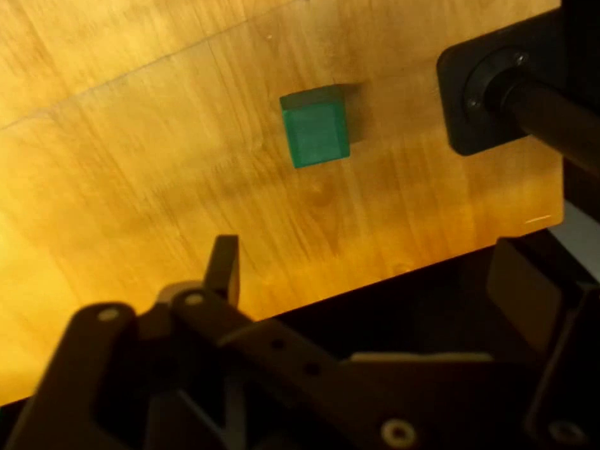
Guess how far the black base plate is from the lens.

approx. 32.6 centimeters

